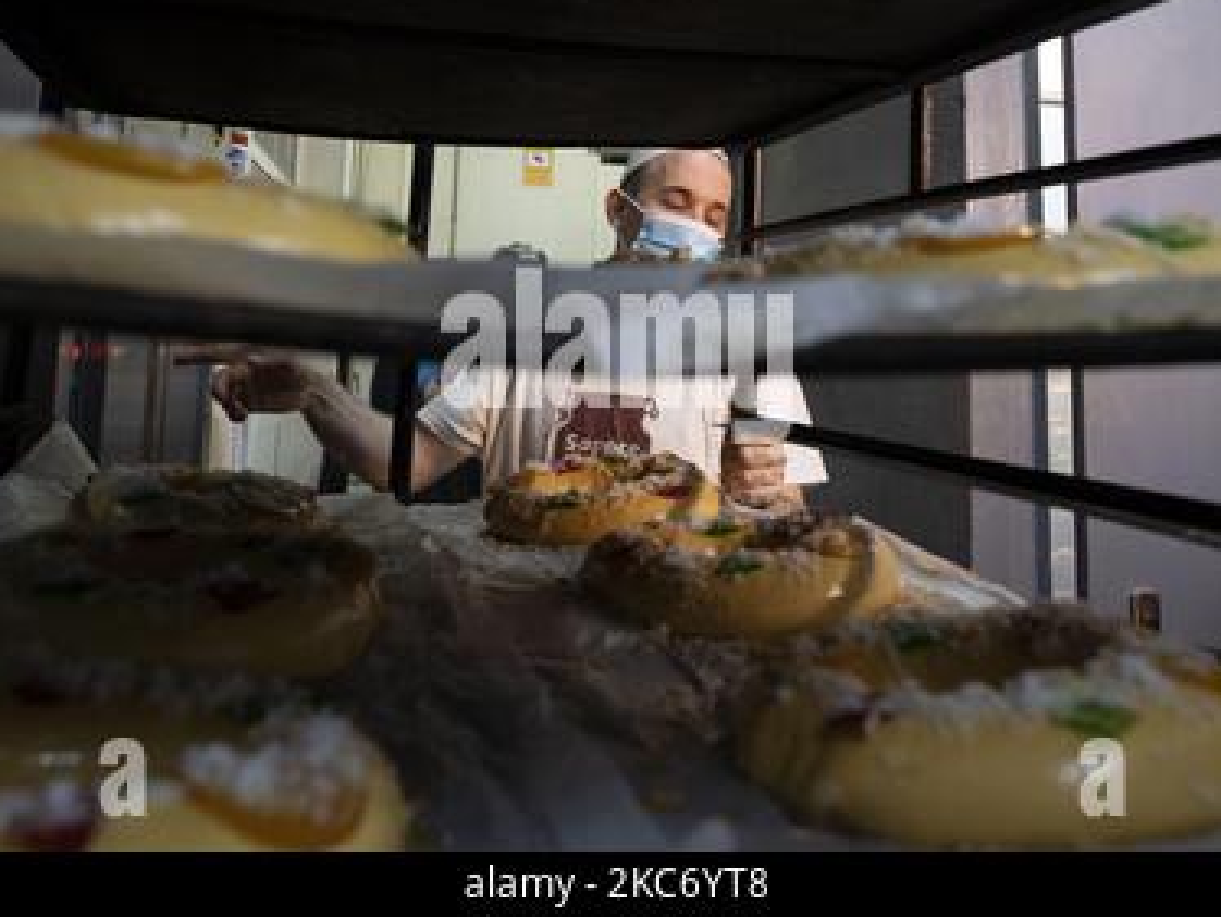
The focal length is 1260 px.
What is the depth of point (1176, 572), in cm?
180.7
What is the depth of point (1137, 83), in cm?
184.0
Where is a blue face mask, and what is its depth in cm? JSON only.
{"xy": [674, 236], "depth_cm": 149.4}
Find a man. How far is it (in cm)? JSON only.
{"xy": [572, 412], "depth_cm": 176.4}
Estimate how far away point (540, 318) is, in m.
0.690
